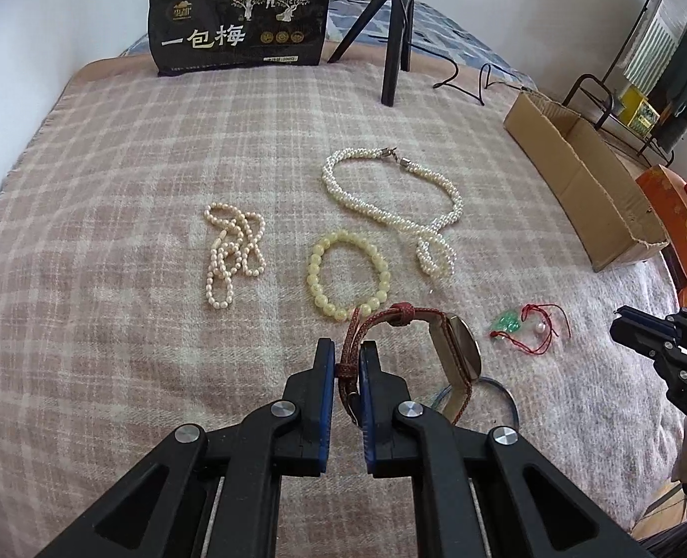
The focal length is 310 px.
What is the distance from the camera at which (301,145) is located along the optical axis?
0.254 m

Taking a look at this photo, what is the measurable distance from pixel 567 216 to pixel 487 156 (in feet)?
0.393

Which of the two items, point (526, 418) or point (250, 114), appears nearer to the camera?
point (526, 418)

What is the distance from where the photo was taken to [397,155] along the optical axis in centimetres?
27.0

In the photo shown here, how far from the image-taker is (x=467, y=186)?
269 mm

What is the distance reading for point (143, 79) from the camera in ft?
0.936

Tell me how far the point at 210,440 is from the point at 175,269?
0.141 meters

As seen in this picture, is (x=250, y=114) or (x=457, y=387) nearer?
(x=457, y=387)

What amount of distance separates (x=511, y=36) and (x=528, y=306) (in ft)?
6.286

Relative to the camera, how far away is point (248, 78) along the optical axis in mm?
307

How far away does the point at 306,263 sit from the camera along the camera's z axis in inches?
7.86

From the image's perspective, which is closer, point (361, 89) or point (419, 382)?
point (419, 382)

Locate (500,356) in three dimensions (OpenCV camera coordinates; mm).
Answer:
(109, 54, 191)

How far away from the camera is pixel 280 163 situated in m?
0.239

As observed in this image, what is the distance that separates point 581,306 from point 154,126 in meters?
0.452

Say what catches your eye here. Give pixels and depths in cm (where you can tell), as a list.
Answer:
- tripod (396, 30): 27.3 cm
- wristwatch (461, 351): 11.5 cm
- black bag (238, 25): 27.1 cm
- thin pearl strand (231, 258)
- thick pearl necklace (394, 205)
- checked blanket (93, 306): 15.4 cm

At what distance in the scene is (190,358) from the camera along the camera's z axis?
0.513ft

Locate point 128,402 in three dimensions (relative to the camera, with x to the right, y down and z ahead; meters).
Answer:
(-0.123, 0.072, 0.135)
